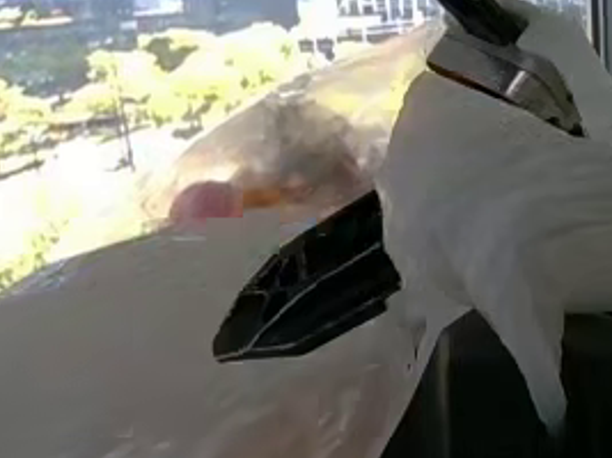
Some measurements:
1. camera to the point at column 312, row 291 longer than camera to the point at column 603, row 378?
yes
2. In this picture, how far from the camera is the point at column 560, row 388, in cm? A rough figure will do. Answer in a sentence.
Along the camera's viewing axis, the point at column 560, row 388 is 7 cm out.
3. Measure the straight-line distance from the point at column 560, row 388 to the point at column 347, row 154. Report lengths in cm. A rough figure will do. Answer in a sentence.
distance from the point at column 560, row 388 to the point at column 347, row 154 is roughly 59 cm
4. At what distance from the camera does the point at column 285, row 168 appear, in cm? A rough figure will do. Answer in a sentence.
Looking through the camera, the point at column 285, row 168 is about 66 cm away.
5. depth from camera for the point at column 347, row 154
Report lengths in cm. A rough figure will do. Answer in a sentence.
In this image, the depth of the point at column 347, row 154 is roughly 65 cm.
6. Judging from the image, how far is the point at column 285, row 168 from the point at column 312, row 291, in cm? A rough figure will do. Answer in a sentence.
The real-world distance between the point at column 285, row 168 and the point at column 312, row 291 is approximately 49 cm.
